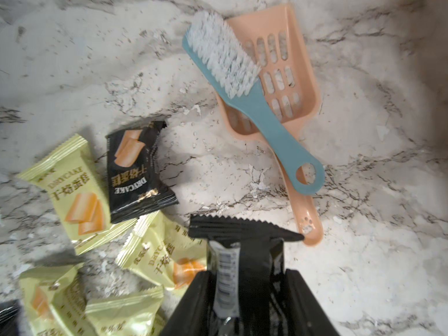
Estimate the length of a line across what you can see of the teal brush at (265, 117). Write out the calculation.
True size ≈ 16.1 cm
Edge pixels: (193, 18), (318, 190)
Apparent size = √((318 - 193)² + (190 - 18)²) = 213 px
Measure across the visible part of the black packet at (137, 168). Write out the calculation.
True size ≈ 6.9 cm
Edge pixels: (131, 126), (144, 214)
Apparent size = √((144 - 131)² + (214 - 126)²) = 89 px
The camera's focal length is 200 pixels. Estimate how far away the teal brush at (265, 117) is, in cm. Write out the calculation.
Depth = focal length × true size / apparent size = 200 × 16.1 / 213 = 15.1 cm
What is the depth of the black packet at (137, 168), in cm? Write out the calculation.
Depth = focal length × true size / apparent size = 200 × 6.9 / 89 = 15.5 cm
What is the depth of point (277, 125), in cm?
16.3
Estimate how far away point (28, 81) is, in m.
0.172
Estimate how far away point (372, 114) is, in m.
0.199
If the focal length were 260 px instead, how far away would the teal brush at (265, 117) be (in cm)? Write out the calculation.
Depth = focal length × true size / apparent size = 260 × 16.1 / 213 = 19.7 cm
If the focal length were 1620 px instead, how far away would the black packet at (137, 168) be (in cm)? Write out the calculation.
Depth = focal length × true size / apparent size = 1620 × 6.9 / 89 = 125.6 cm
